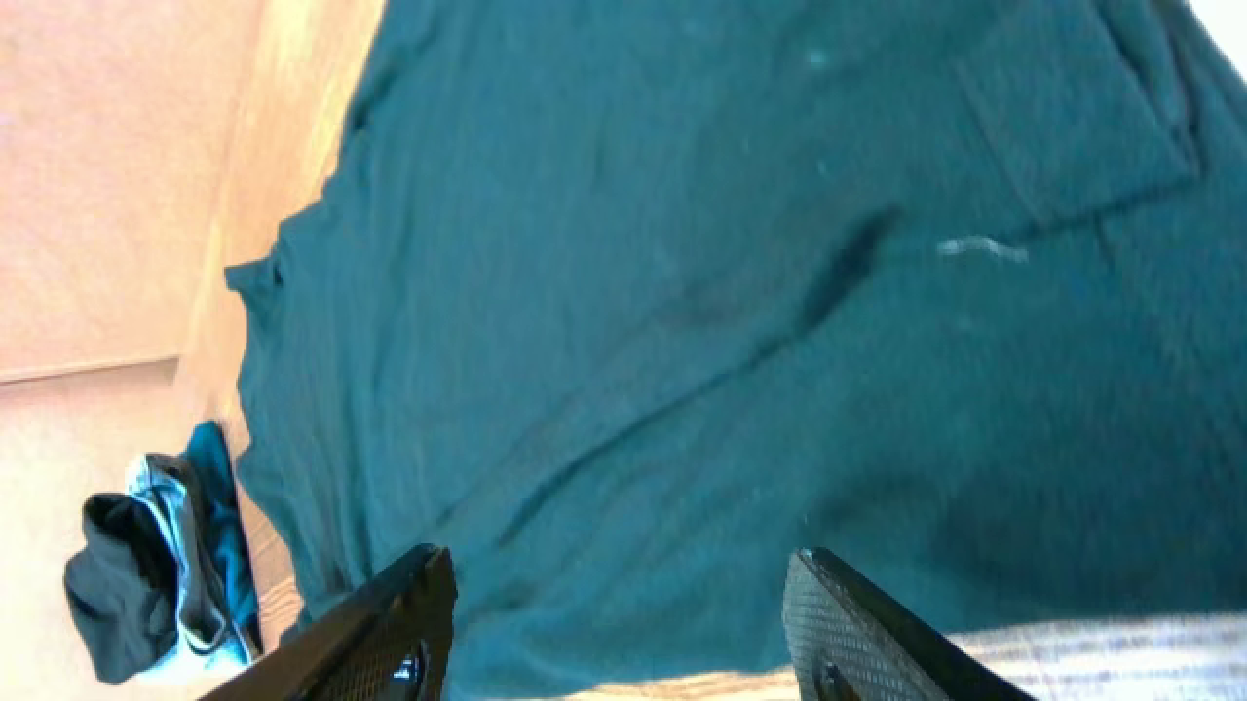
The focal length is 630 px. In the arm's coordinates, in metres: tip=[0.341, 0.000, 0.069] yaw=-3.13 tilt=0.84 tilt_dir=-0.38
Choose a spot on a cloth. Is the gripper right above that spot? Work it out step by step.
Cloth: pixel (751, 281)
Spot straight below the gripper: (861, 462)
Gap right in the image ≈ -0.033 m
Gap up in the image ≈ 0.042 m
Image right, in the arm's axes = (cos(yaw), sin(yaw)) = (cos(-3.13), sin(-3.13)) = (-1.000, -0.012)
Image up, in the arm's axes = (-sin(yaw), cos(yaw)) = (0.012, -1.000)
Move = gap right × image right + gap up × image up = -0.033 × (-1.000, -0.012) + 0.042 × (0.012, -1.000) = (0.034, -0.042) m
Target = tip + move = (0.341, 0.000) + (0.034, -0.042) = (0.375, -0.042) m
Length of the move = √(0.034² + (-0.042)²) = 0.054 m
Lined up (within 0.02 m)? 0.054 ≥ 0.02, so no
